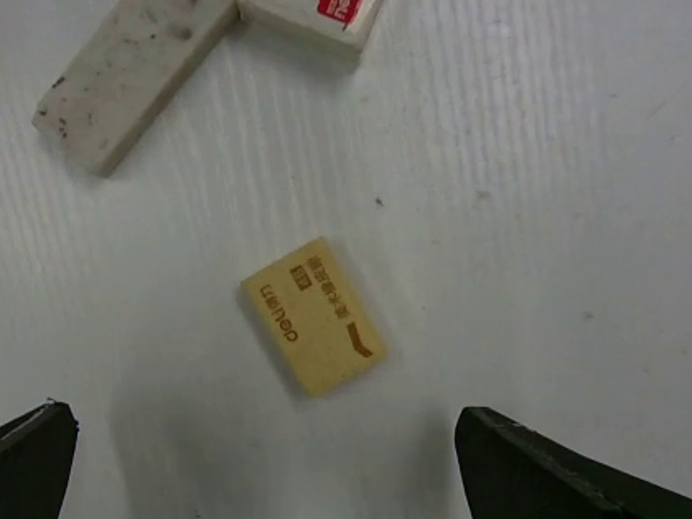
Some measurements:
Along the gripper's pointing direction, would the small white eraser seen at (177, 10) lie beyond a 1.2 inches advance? Yep.
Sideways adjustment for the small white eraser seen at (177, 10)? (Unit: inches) left 0.8
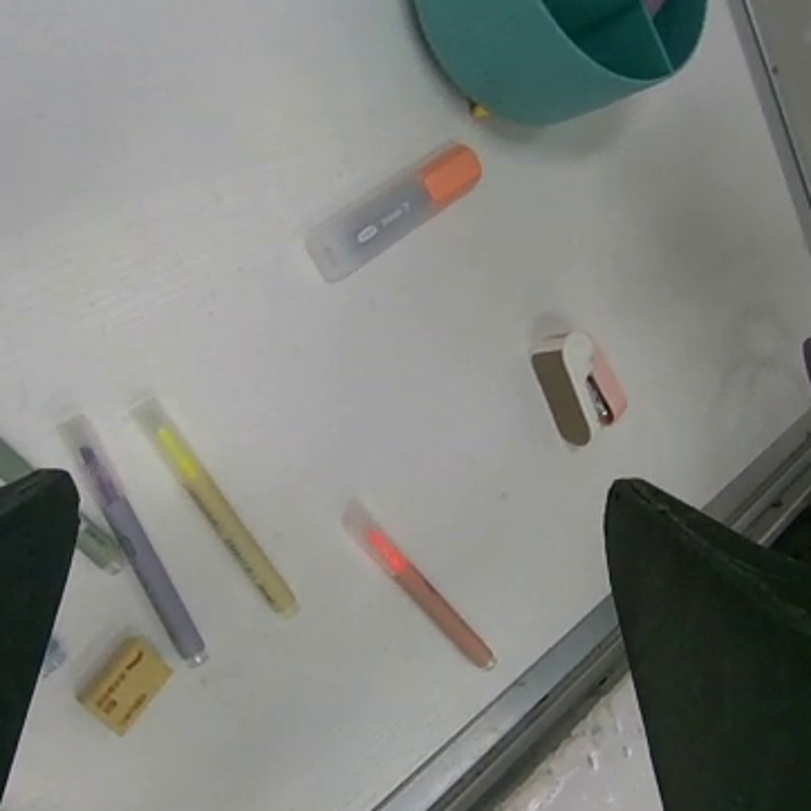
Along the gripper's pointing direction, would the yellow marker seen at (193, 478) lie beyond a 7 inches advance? Nope.
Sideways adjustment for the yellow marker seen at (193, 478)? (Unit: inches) left 2.8
